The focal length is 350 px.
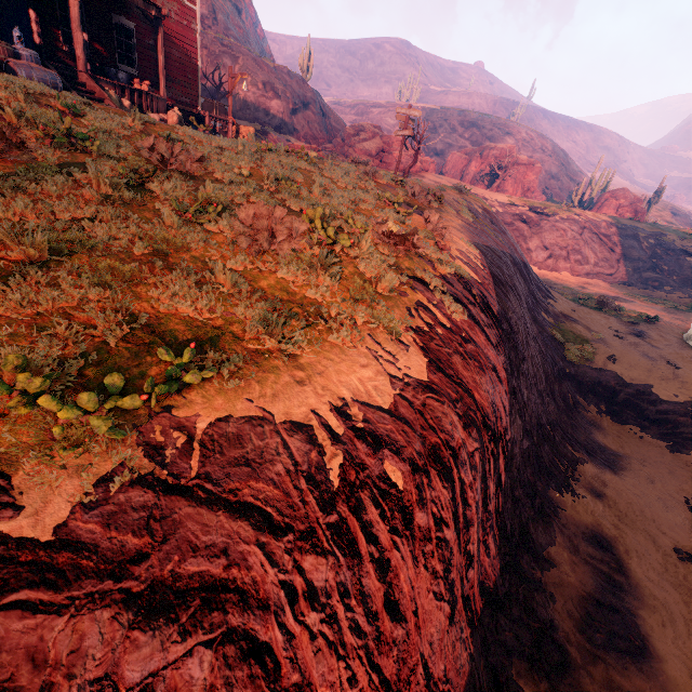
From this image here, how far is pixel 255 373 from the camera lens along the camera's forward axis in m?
3.86

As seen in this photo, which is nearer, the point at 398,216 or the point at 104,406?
the point at 104,406

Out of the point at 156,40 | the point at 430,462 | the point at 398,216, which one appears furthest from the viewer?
the point at 156,40

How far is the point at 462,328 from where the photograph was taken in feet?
22.9

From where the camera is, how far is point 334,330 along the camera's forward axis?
5023 mm

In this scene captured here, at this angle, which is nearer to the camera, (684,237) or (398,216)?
(398,216)

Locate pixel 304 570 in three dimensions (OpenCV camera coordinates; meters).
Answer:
(-0.36, 1.92, 2.96)

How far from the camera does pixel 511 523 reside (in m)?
7.41

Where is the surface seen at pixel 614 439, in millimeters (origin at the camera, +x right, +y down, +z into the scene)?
(9707, 3379, 12500)

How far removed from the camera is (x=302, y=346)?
14.6 ft

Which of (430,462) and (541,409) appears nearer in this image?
(430,462)

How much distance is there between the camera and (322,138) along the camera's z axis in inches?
1439

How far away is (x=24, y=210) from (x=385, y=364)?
17.1ft

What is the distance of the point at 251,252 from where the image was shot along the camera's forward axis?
222 inches

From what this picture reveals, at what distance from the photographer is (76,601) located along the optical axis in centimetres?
218

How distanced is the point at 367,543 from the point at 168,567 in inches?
69.7

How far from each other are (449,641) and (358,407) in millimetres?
3217

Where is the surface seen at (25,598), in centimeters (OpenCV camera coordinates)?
(-195, 153, 210)

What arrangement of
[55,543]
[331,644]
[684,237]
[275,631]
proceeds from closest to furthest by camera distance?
1. [55,543]
2. [275,631]
3. [331,644]
4. [684,237]

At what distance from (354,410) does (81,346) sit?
9.05 ft

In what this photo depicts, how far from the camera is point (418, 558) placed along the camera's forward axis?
3.89m

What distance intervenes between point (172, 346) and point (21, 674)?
2.55 meters

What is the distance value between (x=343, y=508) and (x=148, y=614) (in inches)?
64.0
